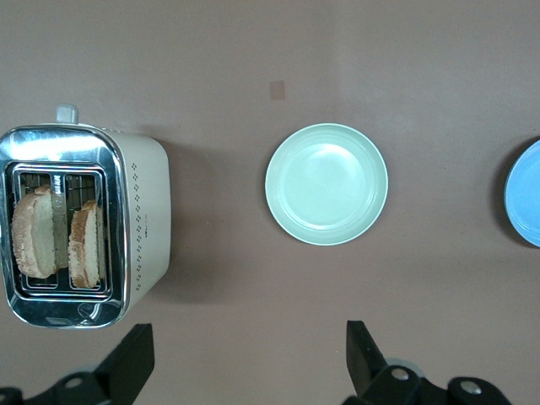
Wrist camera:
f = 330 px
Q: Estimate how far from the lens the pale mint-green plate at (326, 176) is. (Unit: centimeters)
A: 54.5 centimetres.
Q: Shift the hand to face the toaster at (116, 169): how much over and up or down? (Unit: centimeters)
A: Left 16.9 centimetres, up 8.6 centimetres.
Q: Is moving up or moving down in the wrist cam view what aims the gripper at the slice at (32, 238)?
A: Up.
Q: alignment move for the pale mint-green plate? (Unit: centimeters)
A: Right 10.0 centimetres, up 7.7 centimetres.
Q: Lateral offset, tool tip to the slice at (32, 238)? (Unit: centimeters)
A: Left 24.5 centimetres.
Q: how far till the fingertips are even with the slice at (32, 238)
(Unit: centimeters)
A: 18.0 centimetres.
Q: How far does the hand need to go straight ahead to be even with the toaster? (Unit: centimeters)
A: 21.8 centimetres.
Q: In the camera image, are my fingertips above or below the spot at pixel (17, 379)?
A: Above.
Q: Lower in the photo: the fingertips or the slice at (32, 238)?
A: The fingertips.
